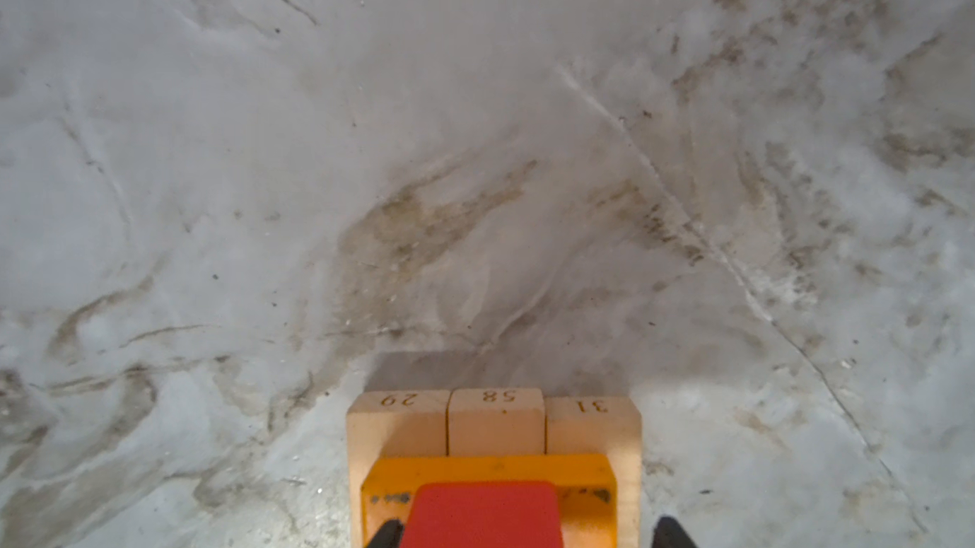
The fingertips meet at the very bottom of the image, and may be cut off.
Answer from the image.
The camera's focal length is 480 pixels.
Give me the fingertip distance to the tan block at x=495, y=420.
Answer:
Roughly 3.1 cm
What distance along the pointing axis separates the jaws from the orange block at x=580, y=476?
Answer:
Roughly 1.7 cm
Relative to the hand, does the orange block at x=580, y=476 fall on the left or right?
Answer:
Right
